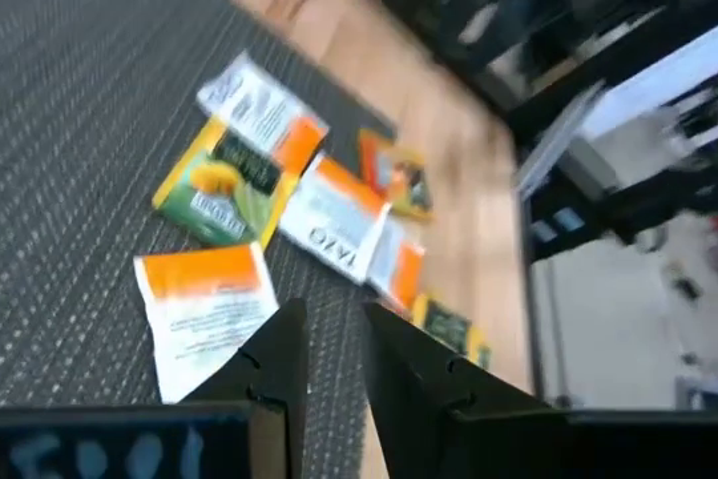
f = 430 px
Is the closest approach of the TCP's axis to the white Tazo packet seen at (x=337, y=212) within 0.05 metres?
Yes.
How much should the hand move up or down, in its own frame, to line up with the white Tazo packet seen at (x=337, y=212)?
0.023 metres down.
